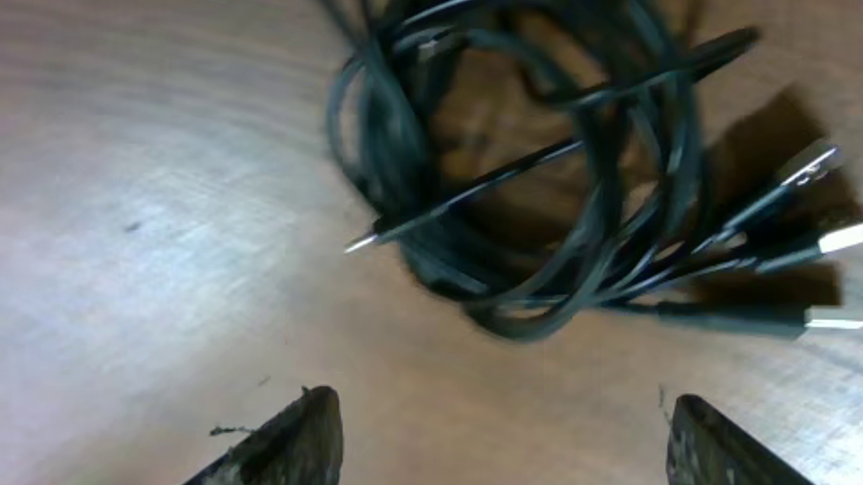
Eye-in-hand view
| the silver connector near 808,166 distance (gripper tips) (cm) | 10 |
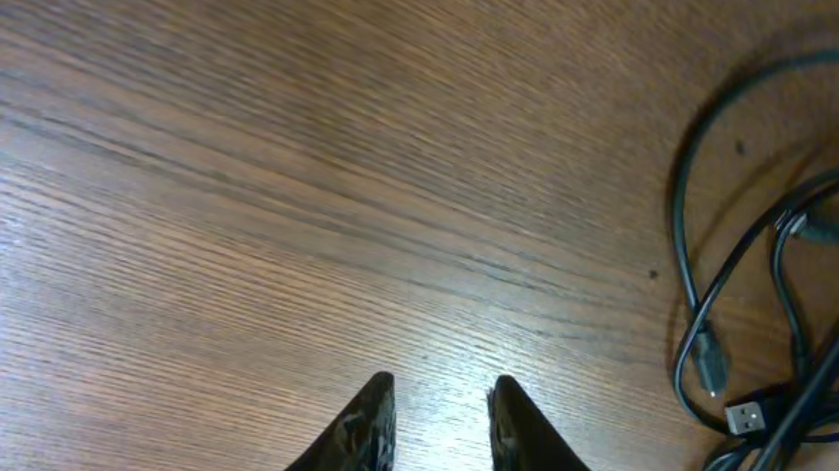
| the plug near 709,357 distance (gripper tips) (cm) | 14 |
